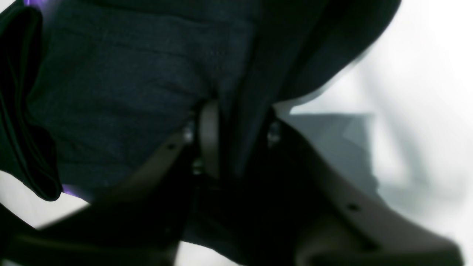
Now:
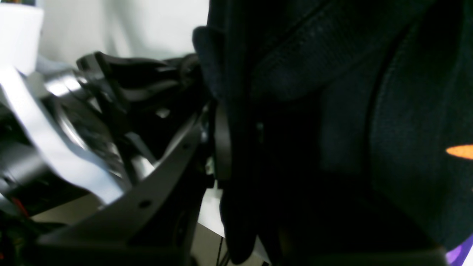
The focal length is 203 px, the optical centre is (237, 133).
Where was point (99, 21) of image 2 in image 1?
out of view
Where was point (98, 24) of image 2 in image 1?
out of view
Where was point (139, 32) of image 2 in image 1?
out of view
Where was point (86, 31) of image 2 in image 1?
out of view
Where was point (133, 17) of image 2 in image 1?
out of view
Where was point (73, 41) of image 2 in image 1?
out of view
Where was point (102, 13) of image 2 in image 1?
out of view
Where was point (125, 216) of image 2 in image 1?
on the gripper
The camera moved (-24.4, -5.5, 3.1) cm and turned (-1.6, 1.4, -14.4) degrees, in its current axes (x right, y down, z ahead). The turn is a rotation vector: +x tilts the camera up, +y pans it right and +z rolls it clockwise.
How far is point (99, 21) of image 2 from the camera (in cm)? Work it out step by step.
Match in image 1: out of view, so can't triangulate
Depth by eye ~ 22.3 cm
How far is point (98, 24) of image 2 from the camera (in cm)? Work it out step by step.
Match in image 1: out of view, so can't triangulate
Depth by eye ~ 22.4 cm
